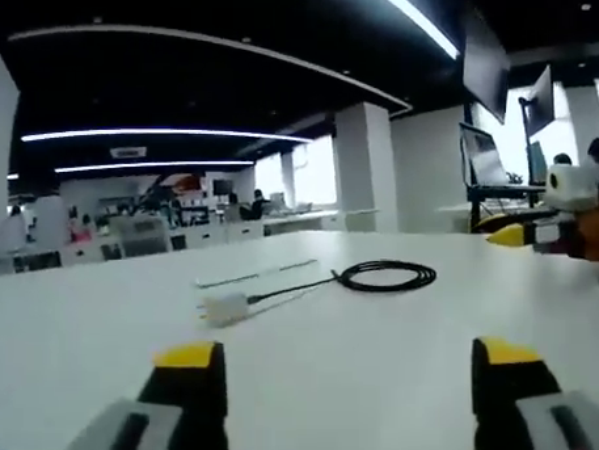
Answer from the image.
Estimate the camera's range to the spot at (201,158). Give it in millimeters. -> 6148 millimeters.
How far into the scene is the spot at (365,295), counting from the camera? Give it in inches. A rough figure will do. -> 15 inches.
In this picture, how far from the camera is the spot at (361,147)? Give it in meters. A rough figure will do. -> 4.60 meters.
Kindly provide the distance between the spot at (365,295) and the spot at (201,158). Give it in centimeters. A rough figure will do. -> 649 centimeters.
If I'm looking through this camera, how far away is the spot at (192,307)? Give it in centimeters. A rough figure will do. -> 39 centimeters.
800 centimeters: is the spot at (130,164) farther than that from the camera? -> No.
